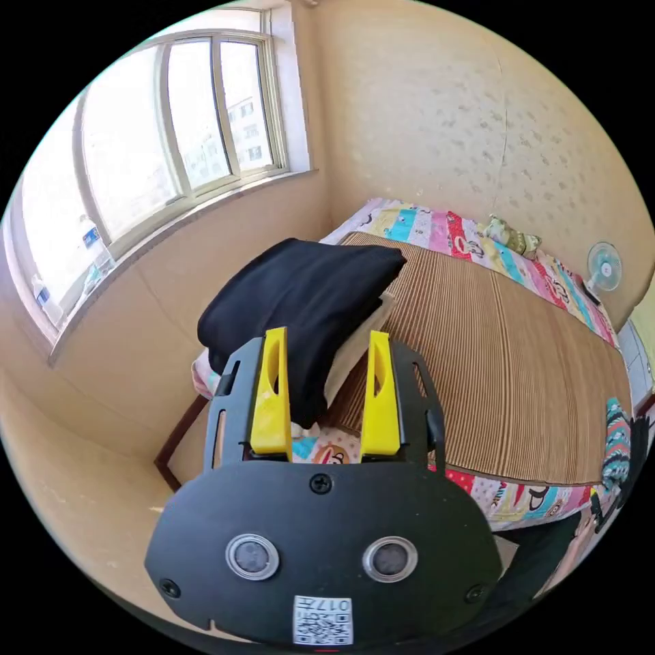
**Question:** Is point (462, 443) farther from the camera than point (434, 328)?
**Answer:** no

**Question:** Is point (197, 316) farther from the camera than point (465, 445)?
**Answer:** yes

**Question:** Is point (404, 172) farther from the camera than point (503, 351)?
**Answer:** yes

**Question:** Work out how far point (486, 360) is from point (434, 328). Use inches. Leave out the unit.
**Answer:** 7.6

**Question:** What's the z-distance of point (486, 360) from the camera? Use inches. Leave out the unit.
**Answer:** 18.3

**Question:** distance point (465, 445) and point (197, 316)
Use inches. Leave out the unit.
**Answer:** 50.2

